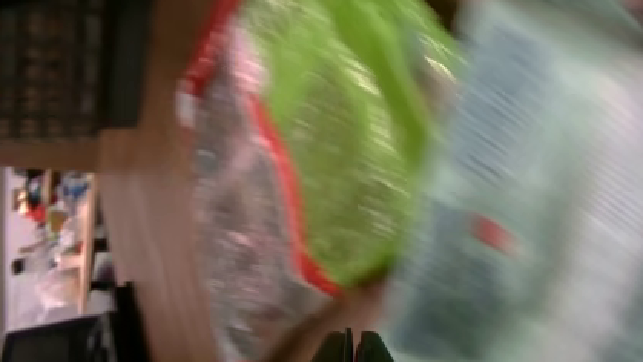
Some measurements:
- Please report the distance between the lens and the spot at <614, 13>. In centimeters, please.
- It's about 8.9 centimeters away.
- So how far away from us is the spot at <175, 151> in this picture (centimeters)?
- Depth: 38.1 centimeters.
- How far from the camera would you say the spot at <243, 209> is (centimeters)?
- That's 19.5 centimeters.
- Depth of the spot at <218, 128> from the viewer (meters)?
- Approximately 0.215 meters.
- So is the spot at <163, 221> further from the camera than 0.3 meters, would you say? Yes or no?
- Yes
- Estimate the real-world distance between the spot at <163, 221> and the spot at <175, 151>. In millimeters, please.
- I'd say 67 millimeters.
